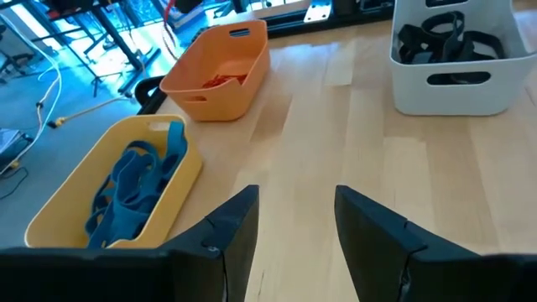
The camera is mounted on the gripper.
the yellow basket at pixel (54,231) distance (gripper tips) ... 36 cm.
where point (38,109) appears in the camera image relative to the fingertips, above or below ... Above.
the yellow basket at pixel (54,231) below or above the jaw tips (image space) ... Below.
